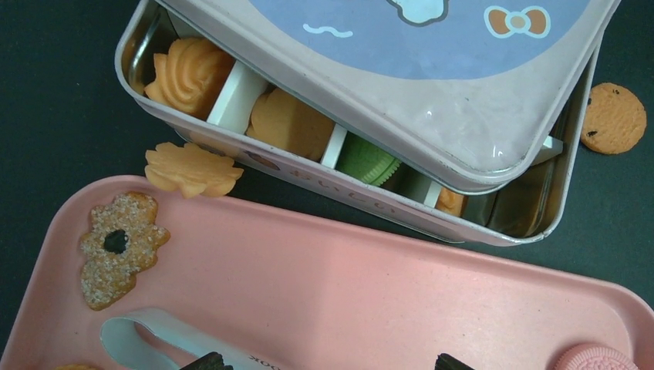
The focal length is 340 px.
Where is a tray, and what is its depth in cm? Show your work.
Location: (325, 294)
Opposite edges: (33, 272), (565, 272)
Apparent size = 565 - 33 = 532 px
Actual size ≈ 25.6 cm
Distance = focal length × actual size / apparent size = 340 × 25.6 / 532 = 16.4 cm
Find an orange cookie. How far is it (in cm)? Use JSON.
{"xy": [616, 116], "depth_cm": 18.8}
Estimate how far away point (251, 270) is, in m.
0.166
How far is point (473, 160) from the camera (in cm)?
11.0
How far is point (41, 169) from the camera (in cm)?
16.7
